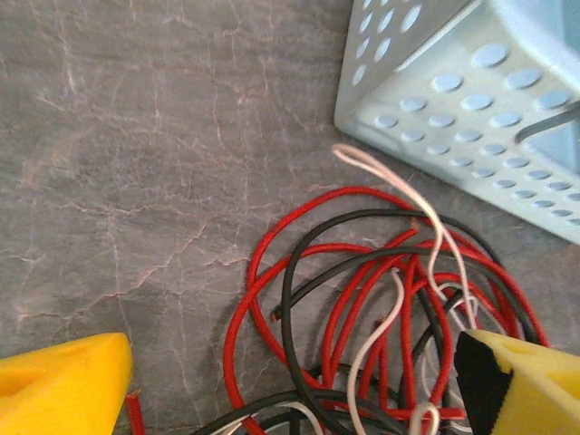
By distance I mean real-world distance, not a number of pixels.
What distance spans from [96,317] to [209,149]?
6.9 cm

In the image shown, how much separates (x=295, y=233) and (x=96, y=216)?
7.1 centimetres

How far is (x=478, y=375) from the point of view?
82 mm

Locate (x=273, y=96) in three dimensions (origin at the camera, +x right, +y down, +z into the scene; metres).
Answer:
(-0.005, -0.053, 0.154)

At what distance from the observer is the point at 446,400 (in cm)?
14.8

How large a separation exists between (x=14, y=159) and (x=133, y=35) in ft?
0.204

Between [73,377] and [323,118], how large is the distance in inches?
5.27

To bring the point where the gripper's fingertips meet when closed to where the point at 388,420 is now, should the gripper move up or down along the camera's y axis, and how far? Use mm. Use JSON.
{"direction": "down", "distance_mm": 29}

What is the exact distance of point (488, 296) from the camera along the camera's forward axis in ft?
0.594

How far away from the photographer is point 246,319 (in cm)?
12.6

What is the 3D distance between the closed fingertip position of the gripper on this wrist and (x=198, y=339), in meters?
0.039

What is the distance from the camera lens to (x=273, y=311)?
0.131 meters

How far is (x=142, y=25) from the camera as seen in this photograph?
0.446 feet

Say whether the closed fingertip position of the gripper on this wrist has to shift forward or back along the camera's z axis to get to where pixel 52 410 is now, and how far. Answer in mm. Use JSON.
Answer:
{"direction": "back", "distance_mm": 27}

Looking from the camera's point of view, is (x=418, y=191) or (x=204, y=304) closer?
(x=204, y=304)

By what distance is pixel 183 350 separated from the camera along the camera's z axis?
11.5cm

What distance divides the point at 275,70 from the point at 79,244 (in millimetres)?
106

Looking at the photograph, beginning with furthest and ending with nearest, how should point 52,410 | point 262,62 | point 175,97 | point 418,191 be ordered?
1. point 418,191
2. point 262,62
3. point 175,97
4. point 52,410

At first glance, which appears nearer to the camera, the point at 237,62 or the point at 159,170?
the point at 159,170

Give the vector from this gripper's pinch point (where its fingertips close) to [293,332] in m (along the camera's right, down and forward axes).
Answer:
(0.002, 0.008, 0.039)

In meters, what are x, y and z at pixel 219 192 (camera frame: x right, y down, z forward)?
(-0.025, -0.010, 0.133)

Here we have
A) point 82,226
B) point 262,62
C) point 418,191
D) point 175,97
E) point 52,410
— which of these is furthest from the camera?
point 418,191

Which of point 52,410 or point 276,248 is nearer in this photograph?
point 52,410

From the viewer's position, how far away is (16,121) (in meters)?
0.110

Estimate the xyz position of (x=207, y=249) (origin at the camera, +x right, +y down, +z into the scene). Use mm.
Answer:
(-28, 11, 126)

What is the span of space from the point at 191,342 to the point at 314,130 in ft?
0.329

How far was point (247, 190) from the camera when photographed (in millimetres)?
138
